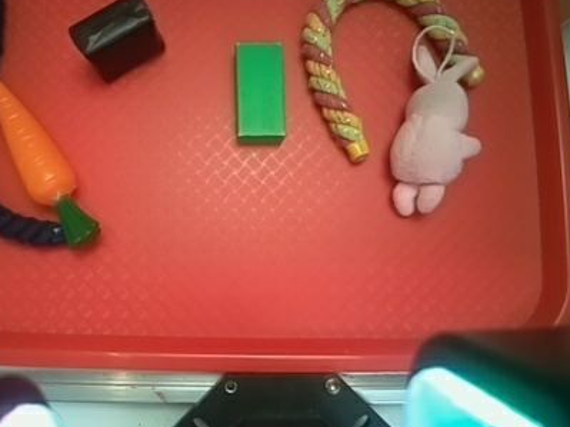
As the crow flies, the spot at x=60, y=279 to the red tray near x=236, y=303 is 4 in.
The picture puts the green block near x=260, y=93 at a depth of 11 in.
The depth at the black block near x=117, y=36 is 10 in.
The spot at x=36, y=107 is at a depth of 11 in.
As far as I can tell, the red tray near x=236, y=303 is 11 in from the camera.
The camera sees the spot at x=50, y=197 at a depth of 10 in.
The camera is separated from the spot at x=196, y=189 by 11 in.
